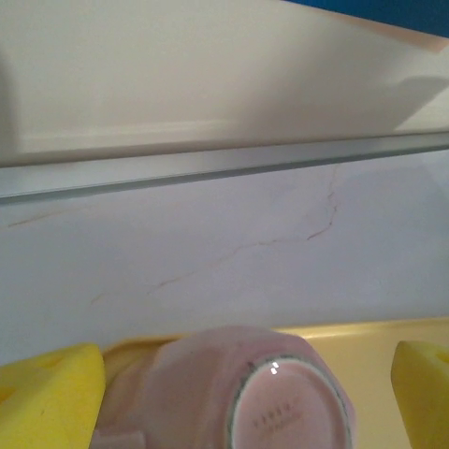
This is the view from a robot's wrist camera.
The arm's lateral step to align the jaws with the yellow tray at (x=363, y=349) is 9.1 cm right.
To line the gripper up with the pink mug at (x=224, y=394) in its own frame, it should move 0.7 cm left and 2.3 cm down.
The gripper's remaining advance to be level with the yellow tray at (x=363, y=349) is 14.5 cm.
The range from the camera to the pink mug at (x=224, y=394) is 11.1 cm.
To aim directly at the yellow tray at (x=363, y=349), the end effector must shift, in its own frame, down.
